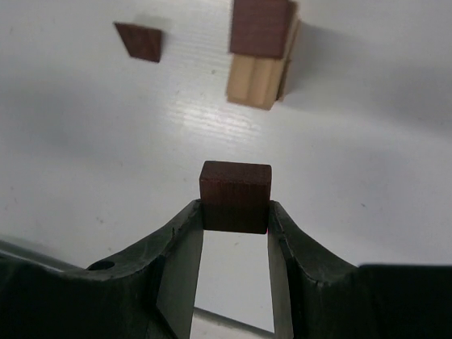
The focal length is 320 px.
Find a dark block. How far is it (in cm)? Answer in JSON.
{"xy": [261, 17], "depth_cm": 16.2}
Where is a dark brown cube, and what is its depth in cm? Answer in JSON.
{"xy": [236, 189], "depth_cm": 13.9}
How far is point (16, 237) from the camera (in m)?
0.411
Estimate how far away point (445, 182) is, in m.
0.275
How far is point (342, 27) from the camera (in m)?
0.247
